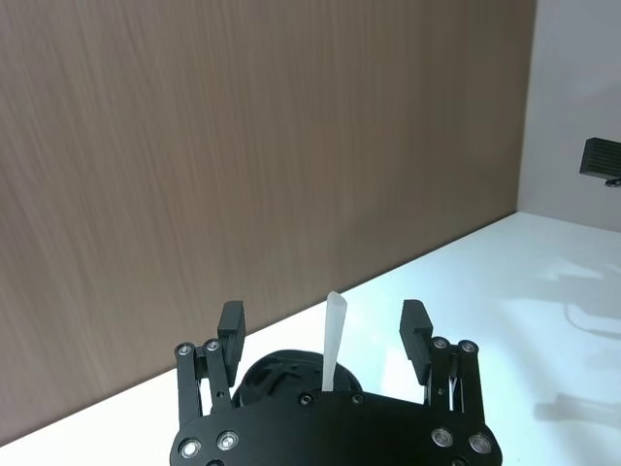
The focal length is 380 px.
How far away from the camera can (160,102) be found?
358mm

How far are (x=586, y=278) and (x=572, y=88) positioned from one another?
32.3 centimetres

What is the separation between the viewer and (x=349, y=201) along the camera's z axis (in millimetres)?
527

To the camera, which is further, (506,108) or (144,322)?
(506,108)

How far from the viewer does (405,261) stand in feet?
2.073

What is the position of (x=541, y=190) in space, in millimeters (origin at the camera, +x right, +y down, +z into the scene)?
(450, -86, 733)

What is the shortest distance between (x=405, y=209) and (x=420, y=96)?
16.7 cm

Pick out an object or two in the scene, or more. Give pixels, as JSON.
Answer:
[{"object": "straw", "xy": [333, 341]}]

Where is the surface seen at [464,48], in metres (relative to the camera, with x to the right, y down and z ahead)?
(0.232, -0.281, 0.568)

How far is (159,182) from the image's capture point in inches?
14.86

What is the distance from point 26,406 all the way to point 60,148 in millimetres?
248

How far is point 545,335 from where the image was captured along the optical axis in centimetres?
43.1

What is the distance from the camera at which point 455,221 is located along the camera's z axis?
681 mm

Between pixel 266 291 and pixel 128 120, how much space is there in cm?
25.1

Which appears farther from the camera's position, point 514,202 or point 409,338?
point 514,202

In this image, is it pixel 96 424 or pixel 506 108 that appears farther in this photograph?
pixel 506 108

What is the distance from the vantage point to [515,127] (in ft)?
2.305

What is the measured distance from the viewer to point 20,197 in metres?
0.317
